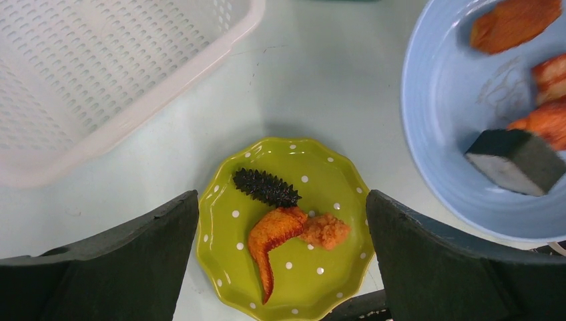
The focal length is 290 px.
Looking through the camera, point <414, 110> is about 0.187 m away.
Point <358, 29> sits 0.370 m from the camera.
The photo places point <123, 173> at a depth of 0.315 m.
